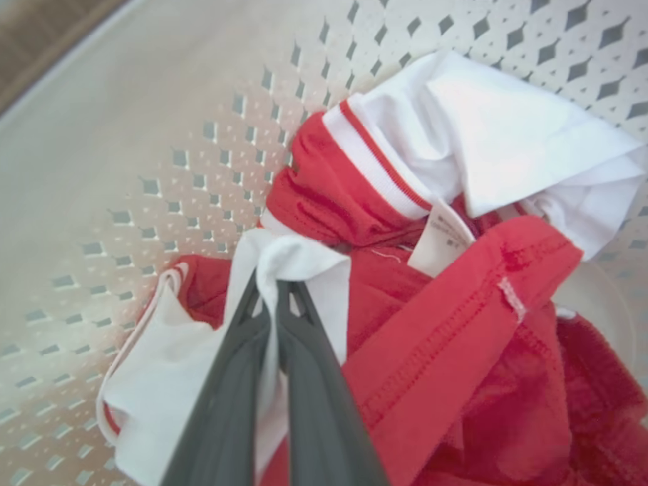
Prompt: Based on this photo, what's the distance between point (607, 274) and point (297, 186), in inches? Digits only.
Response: 6.5

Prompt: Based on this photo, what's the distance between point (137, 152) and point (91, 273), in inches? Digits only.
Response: 1.8

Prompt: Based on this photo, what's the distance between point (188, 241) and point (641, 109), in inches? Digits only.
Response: 7.3

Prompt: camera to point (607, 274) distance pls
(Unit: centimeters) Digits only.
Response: 19.3

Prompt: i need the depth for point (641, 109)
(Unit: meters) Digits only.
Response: 0.142

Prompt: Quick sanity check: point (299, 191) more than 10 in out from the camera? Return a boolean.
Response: false

